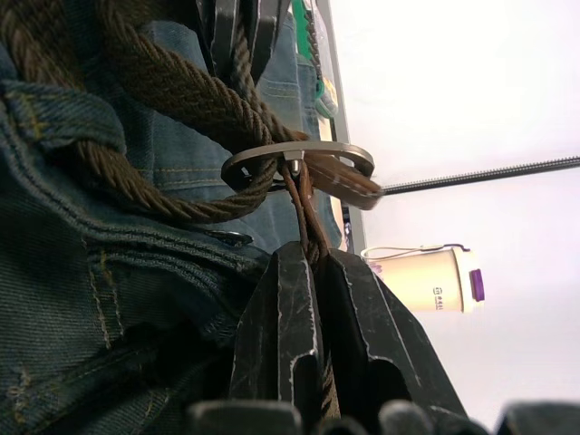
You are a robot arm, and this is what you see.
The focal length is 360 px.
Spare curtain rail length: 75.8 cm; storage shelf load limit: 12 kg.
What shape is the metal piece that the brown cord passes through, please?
It is a rounded ring, seen as a flattened oval from this angle.
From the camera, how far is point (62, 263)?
9 cm
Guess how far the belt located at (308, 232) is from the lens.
10 cm
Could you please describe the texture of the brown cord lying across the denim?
It has a twisted, braided texture like rope.
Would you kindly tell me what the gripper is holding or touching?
A brown cord or strap
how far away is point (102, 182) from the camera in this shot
9 cm
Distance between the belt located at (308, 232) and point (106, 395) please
8 cm
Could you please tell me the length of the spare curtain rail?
75.8 cm
